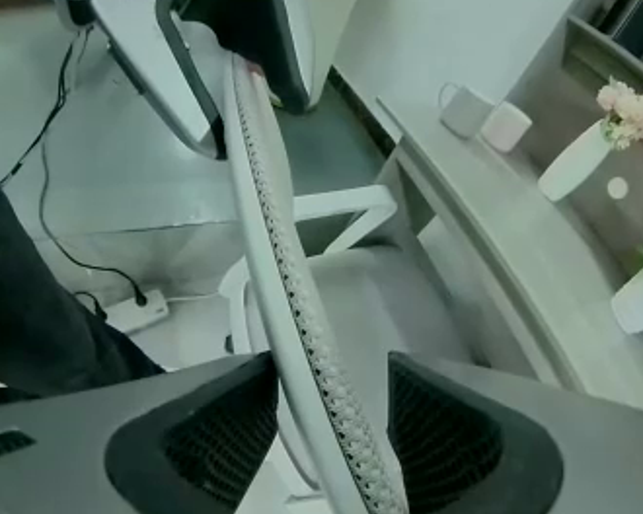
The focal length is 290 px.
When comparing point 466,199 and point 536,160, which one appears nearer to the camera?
point 466,199

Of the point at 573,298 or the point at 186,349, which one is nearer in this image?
the point at 573,298

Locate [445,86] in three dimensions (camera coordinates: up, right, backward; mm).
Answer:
(576, 425, -850)

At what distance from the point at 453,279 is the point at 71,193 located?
1.14 m

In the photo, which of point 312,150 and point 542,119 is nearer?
point 542,119

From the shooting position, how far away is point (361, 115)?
1269 millimetres

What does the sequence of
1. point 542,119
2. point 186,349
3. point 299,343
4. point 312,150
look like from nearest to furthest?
point 299,343 → point 542,119 → point 186,349 → point 312,150

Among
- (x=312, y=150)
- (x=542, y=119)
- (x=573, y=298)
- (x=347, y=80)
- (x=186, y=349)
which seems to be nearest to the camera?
(x=573, y=298)

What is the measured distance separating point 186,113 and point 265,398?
124 mm

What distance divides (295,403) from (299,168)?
0.98m

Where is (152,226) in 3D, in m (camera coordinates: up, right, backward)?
(0.068, -0.429, -0.694)

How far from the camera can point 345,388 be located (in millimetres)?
102

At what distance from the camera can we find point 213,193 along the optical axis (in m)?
0.81

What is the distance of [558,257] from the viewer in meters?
0.42

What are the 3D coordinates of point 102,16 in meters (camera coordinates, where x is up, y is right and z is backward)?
(0.094, -0.093, -0.080)

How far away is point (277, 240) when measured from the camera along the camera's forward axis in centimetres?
11.9

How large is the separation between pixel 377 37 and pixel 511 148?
0.89 metres

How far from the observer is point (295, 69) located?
0.14m

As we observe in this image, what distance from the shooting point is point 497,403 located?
0.07 metres

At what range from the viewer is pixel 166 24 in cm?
9.8

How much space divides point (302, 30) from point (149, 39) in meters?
0.08

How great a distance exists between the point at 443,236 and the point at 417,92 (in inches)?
21.84

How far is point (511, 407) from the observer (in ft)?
0.20
